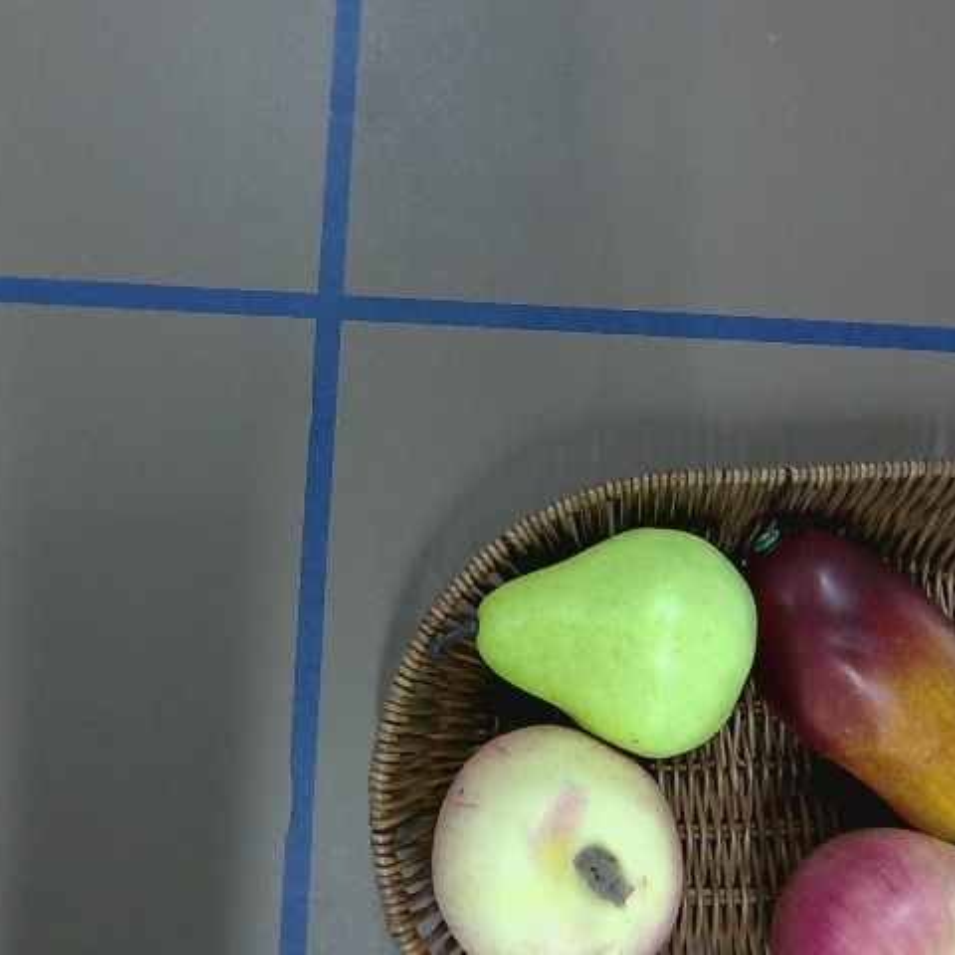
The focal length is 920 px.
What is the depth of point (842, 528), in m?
0.336
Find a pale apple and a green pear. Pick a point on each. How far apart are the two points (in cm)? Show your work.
Pale apple: at (558, 836), depth ≈ 28.1 cm
Green pear: at (627, 635), depth ≈ 29.3 cm
Gap across the image ≈ 6.4 cm
Depth gap = 29.3 - 28.1 = 1.2 cm
Total distance = √(gap across the image² + depth gap²) = √(6.4² + 1.2²) = 6.5 cm
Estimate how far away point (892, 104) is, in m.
0.377
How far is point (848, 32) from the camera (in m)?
0.378
